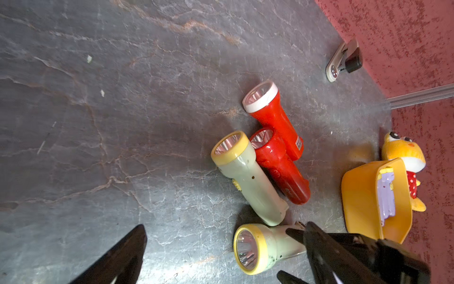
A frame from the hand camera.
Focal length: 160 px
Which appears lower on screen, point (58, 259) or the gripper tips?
point (58, 259)
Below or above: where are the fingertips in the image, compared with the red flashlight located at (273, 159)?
below
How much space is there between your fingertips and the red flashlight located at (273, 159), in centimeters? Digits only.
12.2
